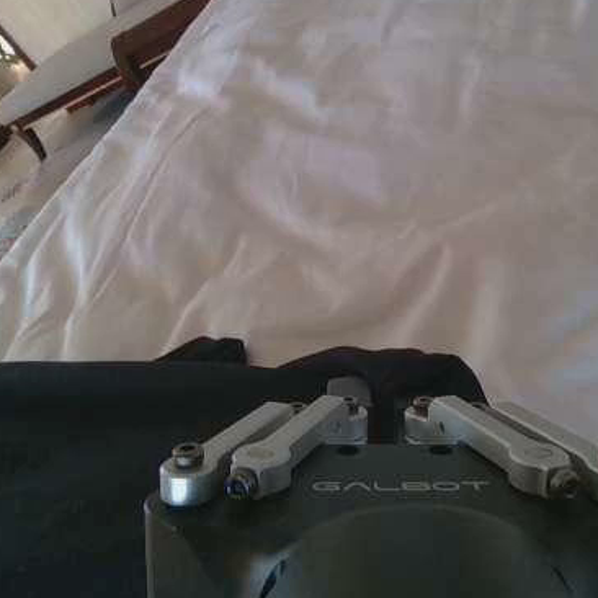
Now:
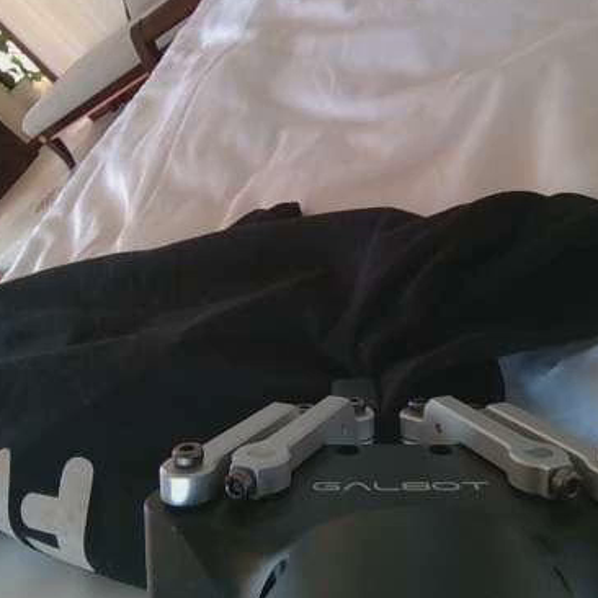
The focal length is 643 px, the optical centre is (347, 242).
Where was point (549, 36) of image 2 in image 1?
[502, 204]
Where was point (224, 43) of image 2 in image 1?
[199, 101]
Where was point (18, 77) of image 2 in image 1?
out of view
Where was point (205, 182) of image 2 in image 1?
[160, 278]
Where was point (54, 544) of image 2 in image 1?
out of view
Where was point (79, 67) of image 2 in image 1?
[58, 60]
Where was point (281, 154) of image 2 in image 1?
[236, 265]
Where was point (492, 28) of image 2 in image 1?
[451, 175]
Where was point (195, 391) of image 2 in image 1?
[112, 590]
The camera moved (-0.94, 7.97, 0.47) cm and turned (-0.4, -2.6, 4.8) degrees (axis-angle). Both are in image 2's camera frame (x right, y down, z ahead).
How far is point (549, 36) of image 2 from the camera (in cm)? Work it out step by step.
Match in image 1: (502, 204)
Lens distortion: small
Without the rotation = (502, 204) rotated by (0.4, 2.6, -4.8) degrees = (529, 185)
Shift in y = 185 − 36 = 149 px
Pixels from centre = 185 − 242 = -57 px
Depth = (focal length × move down − pixels from centre × move ahead) ÷ shift = (643 × 7.97 − (-57) × 0.47) ÷ 149 = (5124.71 − (-26.79)) ÷ 149 = 5151.5 ÷ 149 = 34.6 cm
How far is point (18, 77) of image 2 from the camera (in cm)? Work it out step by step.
Match in image 1: out of view, so can't triangulate
Depth by eye ≈ 505.9 cm
